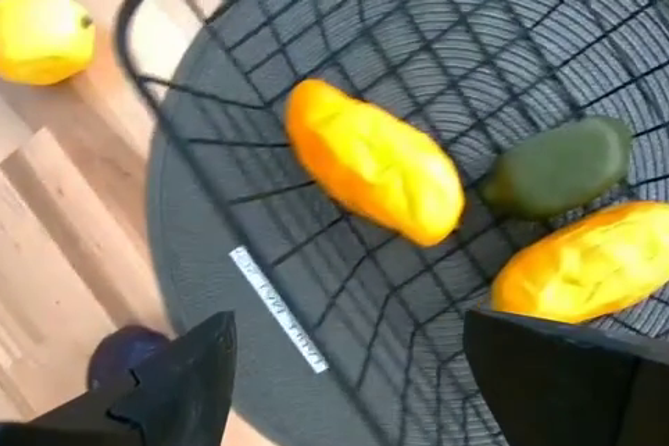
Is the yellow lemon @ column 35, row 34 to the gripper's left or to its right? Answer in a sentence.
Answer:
The side of the gripper that the yellow lemon @ column 35, row 34 is on is the left.
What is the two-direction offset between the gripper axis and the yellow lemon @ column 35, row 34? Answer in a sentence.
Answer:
To center the yellow lemon @ column 35, row 34 on the tool axis, the gripper moves 0.168 meters to the left and 0.082 meters up.
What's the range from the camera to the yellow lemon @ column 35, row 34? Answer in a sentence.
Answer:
The z-distance from the camera to the yellow lemon @ column 35, row 34 is 0.253 meters.
